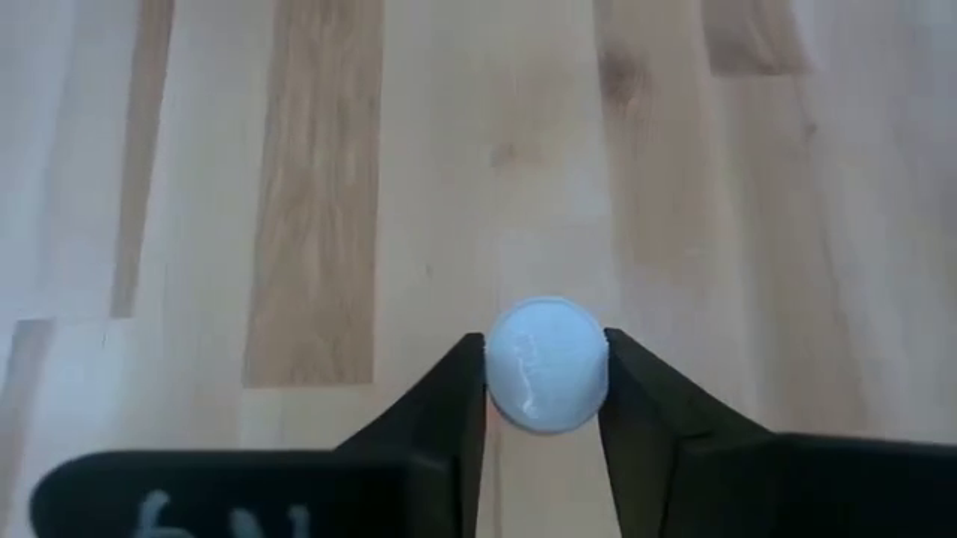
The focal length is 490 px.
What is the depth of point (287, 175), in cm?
18.8
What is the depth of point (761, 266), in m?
0.173
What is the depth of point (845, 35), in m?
0.194
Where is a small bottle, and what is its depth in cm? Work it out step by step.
Position in the image: (548, 363)
Edge pixels: (547, 296), (547, 434)
Span in the image = 434 − 296 = 138 px
Real span ≈ 2.7 cm
Depth = focal length × real span / span in the image = 490 × 2.7 / 138 = 9.6 cm
